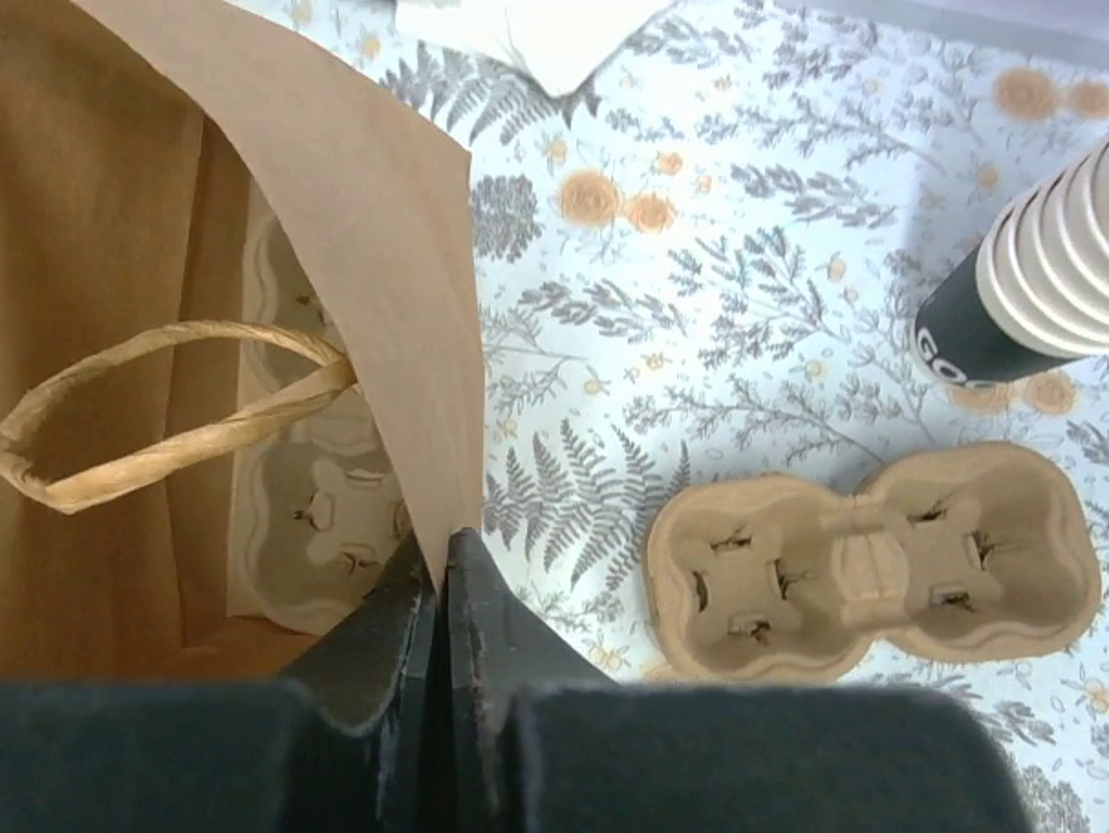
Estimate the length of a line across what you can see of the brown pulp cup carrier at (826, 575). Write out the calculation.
Physical size ≈ 21.7 cm
Opposite edges: (651, 600), (1087, 538)
Size in the image = √((1087 - 651)² + (600 - 538)²) = 440 px
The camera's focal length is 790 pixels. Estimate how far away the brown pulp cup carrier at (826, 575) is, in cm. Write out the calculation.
Depth = focal length · physical size / size in the image = 790 · 21.7 / 440 = 39.0 cm
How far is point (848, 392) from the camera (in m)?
0.477
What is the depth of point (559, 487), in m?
0.479
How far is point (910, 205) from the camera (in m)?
0.500
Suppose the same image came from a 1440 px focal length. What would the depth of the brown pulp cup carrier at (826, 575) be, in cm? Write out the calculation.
Depth = focal length · physical size / size in the image = 1440 · 21.7 / 440 = 71.0 cm
